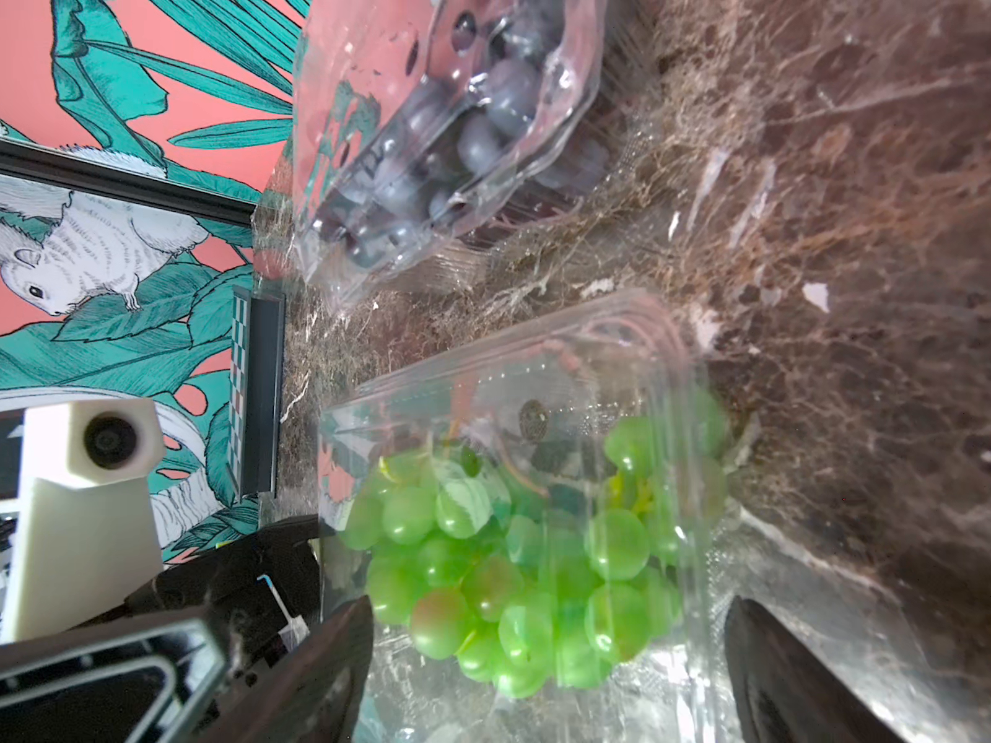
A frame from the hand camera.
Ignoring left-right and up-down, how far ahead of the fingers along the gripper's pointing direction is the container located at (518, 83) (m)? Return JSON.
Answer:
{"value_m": 0.052}
